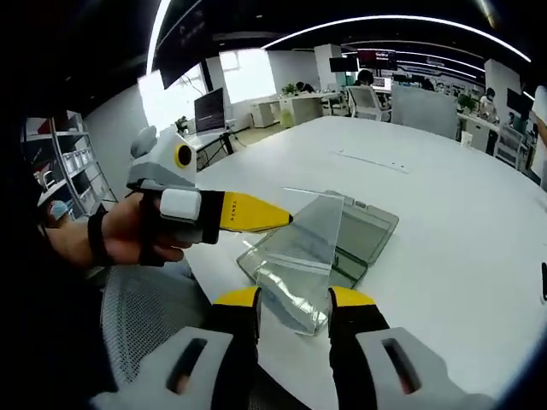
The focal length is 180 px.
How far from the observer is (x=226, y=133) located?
2.685 ft

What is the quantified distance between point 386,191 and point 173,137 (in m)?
0.446

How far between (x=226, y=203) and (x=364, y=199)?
354 mm

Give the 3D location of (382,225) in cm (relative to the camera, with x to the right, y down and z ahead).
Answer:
(17.0, 3.0, 29.3)

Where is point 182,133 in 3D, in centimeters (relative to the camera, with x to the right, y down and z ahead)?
(-151.8, -107.4, 211.3)

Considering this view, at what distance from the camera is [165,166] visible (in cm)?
14.2

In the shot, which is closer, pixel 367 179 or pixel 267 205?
pixel 267 205

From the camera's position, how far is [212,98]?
2.532 ft

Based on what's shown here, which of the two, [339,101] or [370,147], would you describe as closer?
[370,147]

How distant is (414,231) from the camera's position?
11.37 inches

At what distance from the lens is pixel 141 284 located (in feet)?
0.550

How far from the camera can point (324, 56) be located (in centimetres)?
422.5

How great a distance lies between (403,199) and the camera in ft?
1.203

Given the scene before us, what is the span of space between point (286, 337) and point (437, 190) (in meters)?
0.492

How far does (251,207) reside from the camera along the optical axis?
4.78 inches

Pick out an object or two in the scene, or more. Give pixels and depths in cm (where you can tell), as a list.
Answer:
- dual guide fixture (363, 235): 29.3 cm
- white bench (444, 223)

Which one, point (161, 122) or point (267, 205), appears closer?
point (267, 205)

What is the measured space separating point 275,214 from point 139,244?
0.146 m
